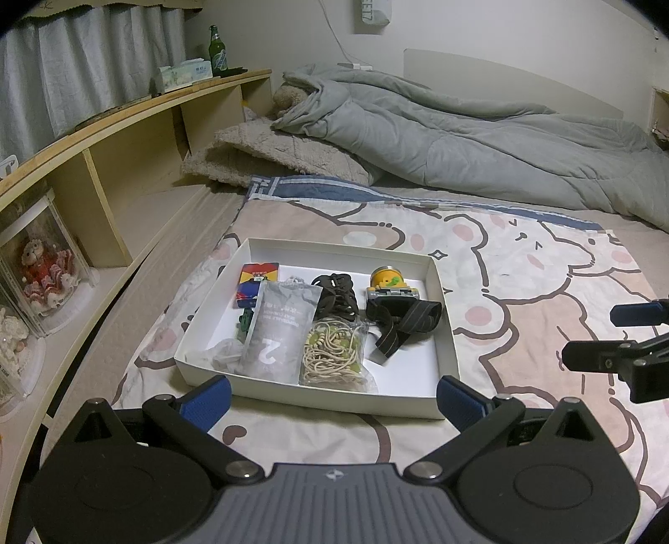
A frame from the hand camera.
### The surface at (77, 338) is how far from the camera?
I'd estimate 38.2 centimeters.

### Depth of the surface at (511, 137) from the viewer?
The depth is 75.4 centimeters.

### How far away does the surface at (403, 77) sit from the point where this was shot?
101.4 centimeters, roughly.

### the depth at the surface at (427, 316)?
Estimated at 38.8 centimeters.

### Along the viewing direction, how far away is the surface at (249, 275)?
I'd say 47.8 centimeters.

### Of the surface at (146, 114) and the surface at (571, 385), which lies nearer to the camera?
The surface at (571, 385) is nearer.

